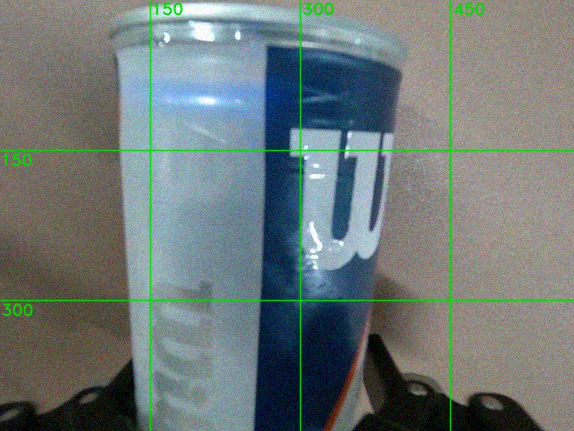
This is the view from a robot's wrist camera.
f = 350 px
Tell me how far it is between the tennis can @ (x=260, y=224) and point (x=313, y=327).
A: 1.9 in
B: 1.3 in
B
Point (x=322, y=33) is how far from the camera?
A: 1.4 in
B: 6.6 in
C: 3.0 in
C
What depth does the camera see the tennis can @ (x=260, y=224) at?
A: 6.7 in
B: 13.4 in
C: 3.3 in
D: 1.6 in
C
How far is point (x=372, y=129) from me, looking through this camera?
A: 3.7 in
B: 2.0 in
A
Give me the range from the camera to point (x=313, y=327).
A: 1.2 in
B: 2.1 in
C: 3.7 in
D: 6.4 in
C
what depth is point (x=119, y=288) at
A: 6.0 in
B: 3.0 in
A
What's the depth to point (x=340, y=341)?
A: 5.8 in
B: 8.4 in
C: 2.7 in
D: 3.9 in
D
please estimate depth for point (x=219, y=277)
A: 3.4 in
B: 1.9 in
A
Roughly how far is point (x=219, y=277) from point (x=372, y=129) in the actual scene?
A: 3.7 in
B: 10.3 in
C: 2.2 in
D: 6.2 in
C
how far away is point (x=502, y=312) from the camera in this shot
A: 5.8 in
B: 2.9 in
A
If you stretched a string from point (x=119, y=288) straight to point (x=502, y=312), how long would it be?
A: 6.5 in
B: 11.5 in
A
